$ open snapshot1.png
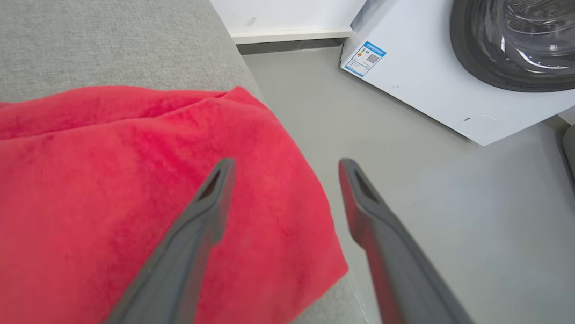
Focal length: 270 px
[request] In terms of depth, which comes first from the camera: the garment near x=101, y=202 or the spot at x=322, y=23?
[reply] garment near x=101, y=202
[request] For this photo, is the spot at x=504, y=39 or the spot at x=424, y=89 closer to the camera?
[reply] spot at x=504, y=39
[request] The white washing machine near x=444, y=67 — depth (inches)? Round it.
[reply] 30
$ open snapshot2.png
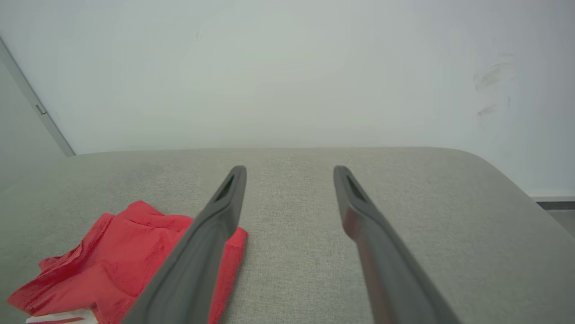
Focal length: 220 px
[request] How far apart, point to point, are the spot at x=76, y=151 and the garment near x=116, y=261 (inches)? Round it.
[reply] 35
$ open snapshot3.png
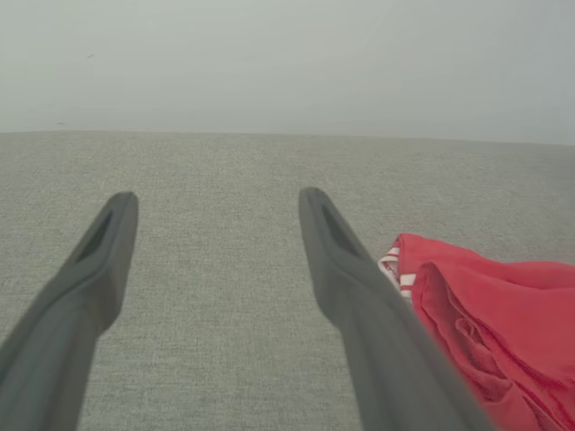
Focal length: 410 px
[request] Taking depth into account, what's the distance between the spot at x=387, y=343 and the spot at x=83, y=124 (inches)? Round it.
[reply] 27
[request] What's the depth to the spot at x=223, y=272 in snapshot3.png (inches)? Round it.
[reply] 11
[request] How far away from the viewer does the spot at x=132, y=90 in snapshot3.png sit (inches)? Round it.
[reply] 23
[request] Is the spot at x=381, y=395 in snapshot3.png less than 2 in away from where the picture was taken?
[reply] Nope
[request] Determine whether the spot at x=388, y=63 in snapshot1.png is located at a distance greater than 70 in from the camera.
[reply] Nope
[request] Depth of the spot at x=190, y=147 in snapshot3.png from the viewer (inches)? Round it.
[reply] 17
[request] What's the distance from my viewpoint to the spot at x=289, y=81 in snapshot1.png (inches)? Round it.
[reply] 31
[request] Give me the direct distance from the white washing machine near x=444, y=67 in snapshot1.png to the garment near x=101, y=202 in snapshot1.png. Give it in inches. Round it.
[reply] 35
